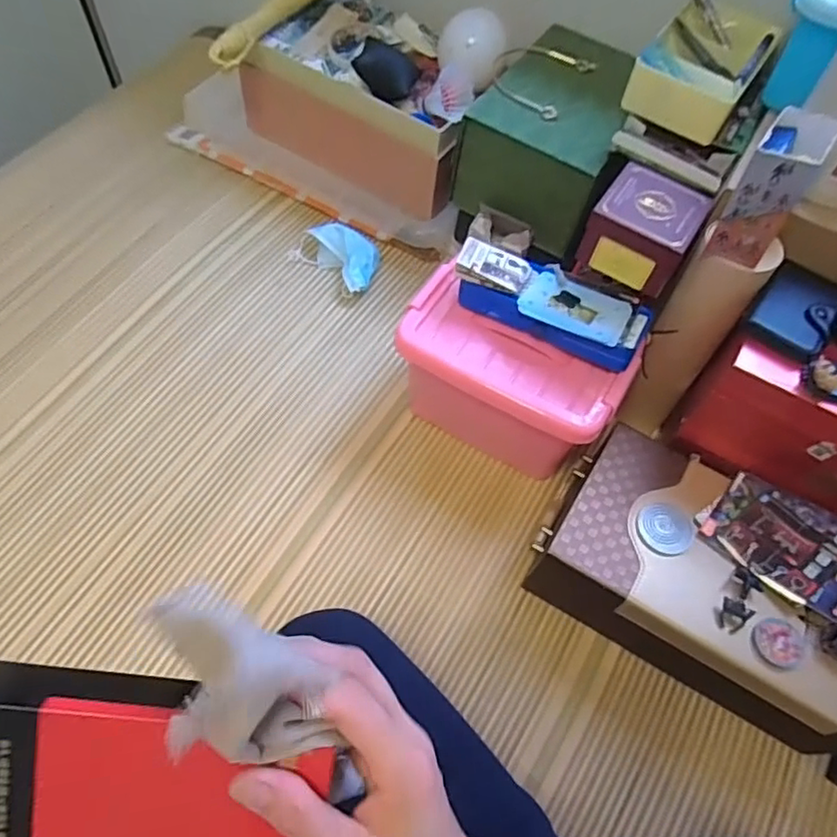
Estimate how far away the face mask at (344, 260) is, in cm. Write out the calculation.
Edges: (307, 230), (374, 277)
Real span ≈ 12.2 cm
Span in the image = √((374 − 307)² + (277 − 230)²) = 82 px
Focal length ≈ 600 px
Depth = focal length × real span ÷ span in the image = 600 × 12.2 ÷ 82 = 89.3 cm
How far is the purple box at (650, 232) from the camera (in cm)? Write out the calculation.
Edges: (672, 179), (620, 291)
Real span ≈ 13.3 cm
Span in the image = √((672 − 620)² + (291 − 179)²) = 123 px
Depth = focal length × real span ÷ span in the image = 600 × 13.3 ÷ 123 = 64.9 cm
